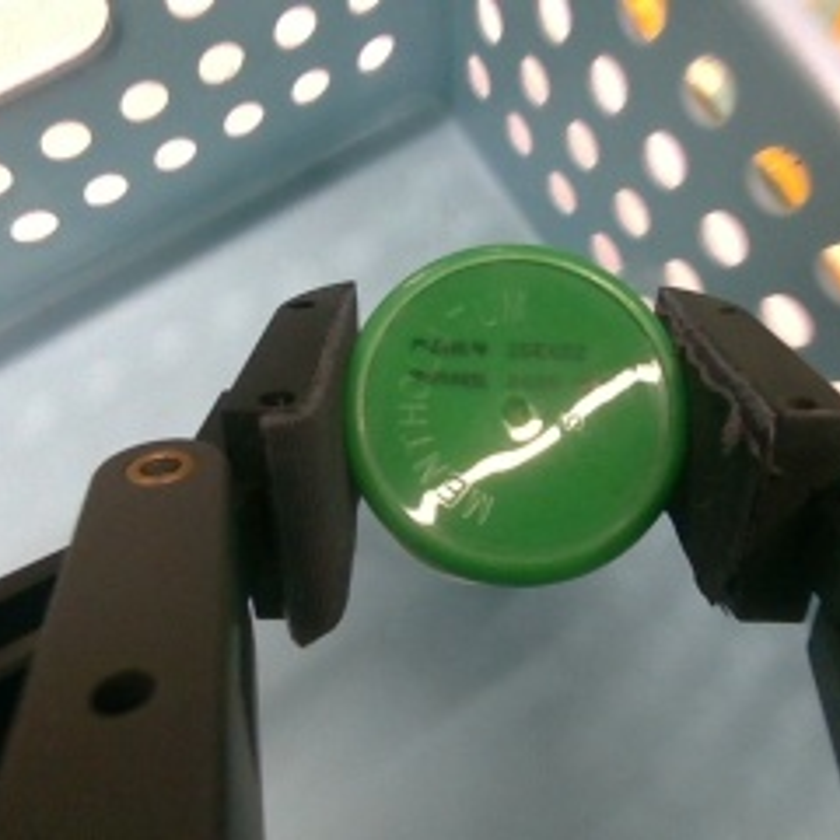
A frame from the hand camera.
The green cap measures 4 cm across.
